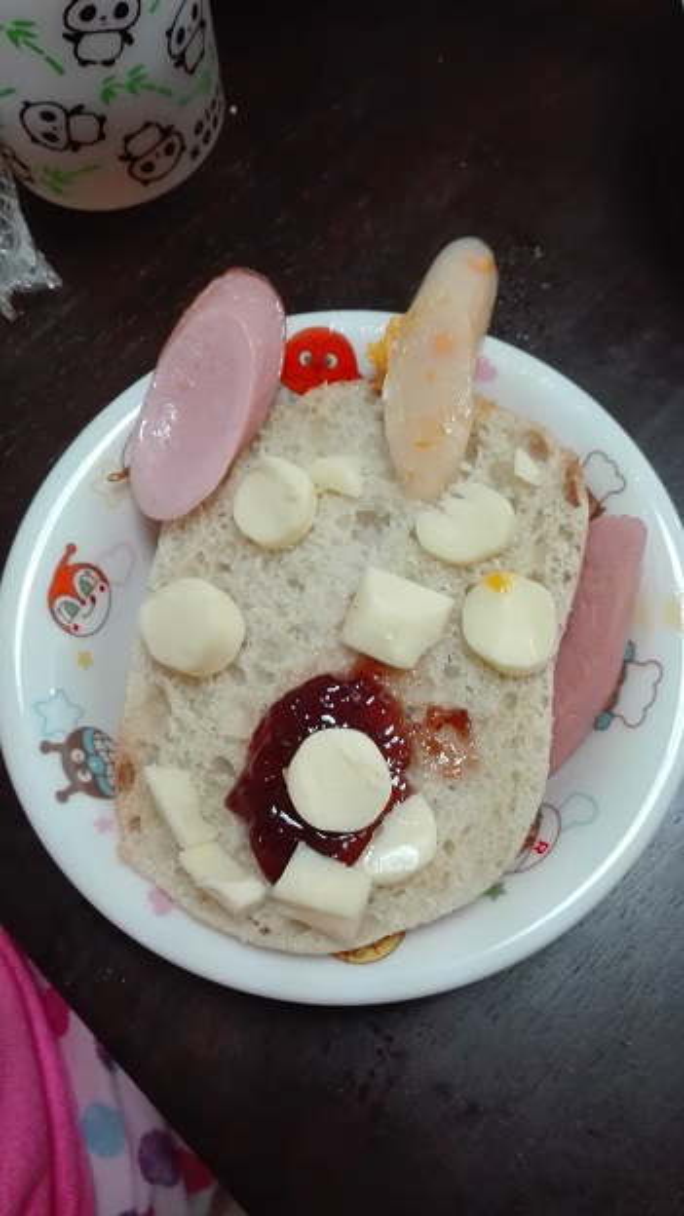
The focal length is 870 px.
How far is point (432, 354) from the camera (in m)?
0.216
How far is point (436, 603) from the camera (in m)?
0.210
